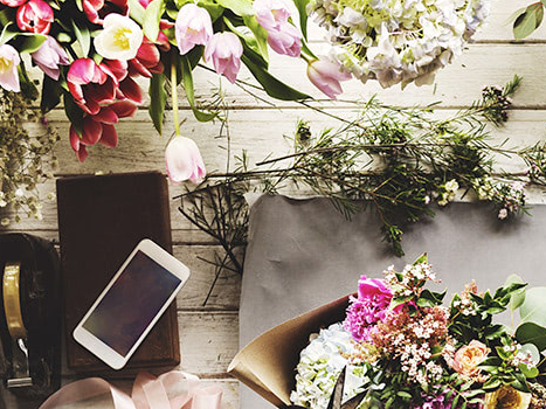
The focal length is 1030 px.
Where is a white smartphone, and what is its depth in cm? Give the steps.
Position in the image: (131, 304)
Edge pixels: (95, 354), (168, 254)
Span in pixels = sqrt((168 - 95)^2 + (354 - 254)^2) = 124 px
Physical span ≈ 14.5 cm
Distance = focal length * physical span / span in pixels = 1030 * 14.5 / 124 = 120.4 cm
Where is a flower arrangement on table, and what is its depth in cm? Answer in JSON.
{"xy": [448, 388], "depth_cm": 90.6}
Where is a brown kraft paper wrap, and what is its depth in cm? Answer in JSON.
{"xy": [284, 359], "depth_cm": 103.2}
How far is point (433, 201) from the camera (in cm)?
122.6
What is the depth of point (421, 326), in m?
0.910
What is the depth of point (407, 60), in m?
0.965
